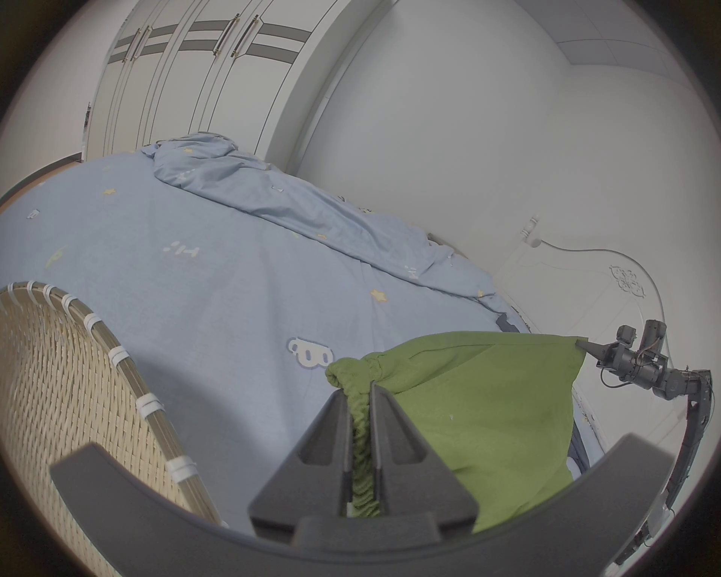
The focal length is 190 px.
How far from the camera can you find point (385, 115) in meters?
1.023

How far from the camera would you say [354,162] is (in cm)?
120.5

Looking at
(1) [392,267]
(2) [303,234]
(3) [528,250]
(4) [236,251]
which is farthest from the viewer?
(3) [528,250]

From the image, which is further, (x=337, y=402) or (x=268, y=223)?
(x=268, y=223)

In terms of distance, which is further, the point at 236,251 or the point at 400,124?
the point at 400,124

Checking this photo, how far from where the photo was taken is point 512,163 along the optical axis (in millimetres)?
1195

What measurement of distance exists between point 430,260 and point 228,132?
103.2cm

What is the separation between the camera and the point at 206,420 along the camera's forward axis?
0.101 metres

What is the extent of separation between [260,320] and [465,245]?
1.877m

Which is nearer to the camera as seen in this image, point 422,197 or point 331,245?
point 331,245

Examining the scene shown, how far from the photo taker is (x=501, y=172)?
1258 millimetres

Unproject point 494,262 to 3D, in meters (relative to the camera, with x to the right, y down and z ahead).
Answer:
(0.966, -0.191, 1.222)

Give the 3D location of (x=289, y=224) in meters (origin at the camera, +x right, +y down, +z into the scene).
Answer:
(-0.150, -0.138, 0.392)

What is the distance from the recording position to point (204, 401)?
0.110 metres

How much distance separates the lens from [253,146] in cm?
69.4

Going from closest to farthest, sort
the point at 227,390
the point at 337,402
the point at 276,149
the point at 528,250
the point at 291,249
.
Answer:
the point at 337,402
the point at 227,390
the point at 291,249
the point at 276,149
the point at 528,250

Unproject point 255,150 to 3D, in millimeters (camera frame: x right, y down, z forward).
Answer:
(-475, -630, 706)

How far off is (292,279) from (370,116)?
135.5 cm

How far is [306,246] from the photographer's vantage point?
0.372 m

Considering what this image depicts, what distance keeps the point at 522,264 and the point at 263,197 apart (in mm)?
1391

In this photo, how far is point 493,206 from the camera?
1348 mm

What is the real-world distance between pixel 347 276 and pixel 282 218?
197 millimetres

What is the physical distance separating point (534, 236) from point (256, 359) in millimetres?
1504
